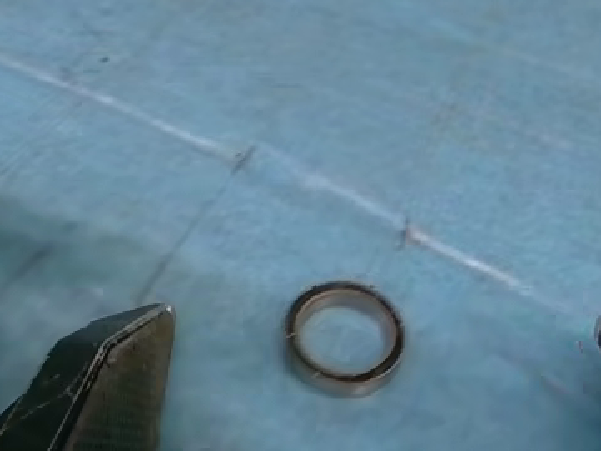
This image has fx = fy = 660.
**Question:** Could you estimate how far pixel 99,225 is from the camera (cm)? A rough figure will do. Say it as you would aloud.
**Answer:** twelve centimetres

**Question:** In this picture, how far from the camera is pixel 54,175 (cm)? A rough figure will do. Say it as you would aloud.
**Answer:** thirteen centimetres

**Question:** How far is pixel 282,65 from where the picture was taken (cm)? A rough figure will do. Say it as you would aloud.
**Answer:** sixteen centimetres

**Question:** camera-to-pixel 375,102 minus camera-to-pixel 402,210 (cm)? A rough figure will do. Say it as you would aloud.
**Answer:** two centimetres

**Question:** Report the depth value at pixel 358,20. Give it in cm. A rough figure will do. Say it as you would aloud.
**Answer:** seventeen centimetres

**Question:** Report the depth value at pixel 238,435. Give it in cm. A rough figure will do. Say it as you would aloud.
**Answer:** nine centimetres

